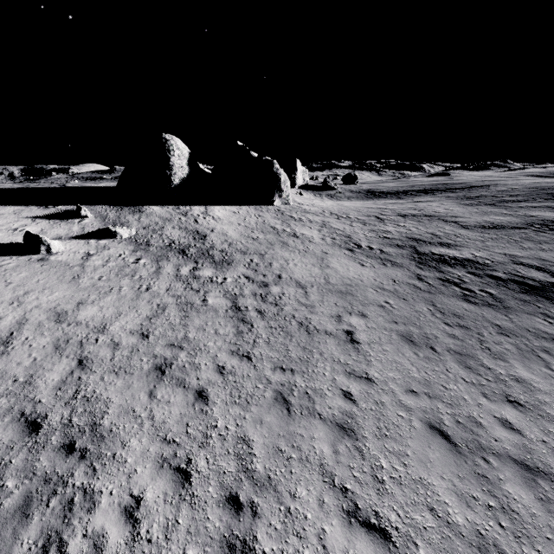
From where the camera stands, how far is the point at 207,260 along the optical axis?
1838cm

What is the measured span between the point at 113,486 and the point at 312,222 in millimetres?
26679

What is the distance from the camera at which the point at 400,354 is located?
10.1m

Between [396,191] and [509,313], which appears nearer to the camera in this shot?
[509,313]

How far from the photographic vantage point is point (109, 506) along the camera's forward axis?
5.47m

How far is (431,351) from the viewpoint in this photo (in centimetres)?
1028

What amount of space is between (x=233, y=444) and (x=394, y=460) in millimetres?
3849

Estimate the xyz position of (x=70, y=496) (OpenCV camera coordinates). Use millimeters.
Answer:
(-4169, 4431, 5594)

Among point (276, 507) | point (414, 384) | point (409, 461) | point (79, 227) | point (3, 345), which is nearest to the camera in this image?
point (276, 507)

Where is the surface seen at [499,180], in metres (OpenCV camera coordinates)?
(55.46, -24.11, 69.19)

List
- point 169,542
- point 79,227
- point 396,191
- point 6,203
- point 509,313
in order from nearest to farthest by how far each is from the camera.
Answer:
point 169,542
point 509,313
point 79,227
point 6,203
point 396,191

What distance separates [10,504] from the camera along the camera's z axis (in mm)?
5414

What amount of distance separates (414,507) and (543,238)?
2635 centimetres

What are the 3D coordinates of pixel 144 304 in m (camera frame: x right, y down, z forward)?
(-6.10, 1.26, 12.80)

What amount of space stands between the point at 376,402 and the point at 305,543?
4.03 metres

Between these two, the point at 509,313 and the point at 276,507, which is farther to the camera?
the point at 509,313

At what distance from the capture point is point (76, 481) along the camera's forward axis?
19.2 feet

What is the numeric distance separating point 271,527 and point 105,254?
56.6 ft

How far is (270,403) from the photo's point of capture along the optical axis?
7996mm

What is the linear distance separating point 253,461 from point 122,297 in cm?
1011

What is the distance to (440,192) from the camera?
61.8 metres

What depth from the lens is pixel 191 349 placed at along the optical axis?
1008 cm

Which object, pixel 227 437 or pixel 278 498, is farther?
pixel 227 437
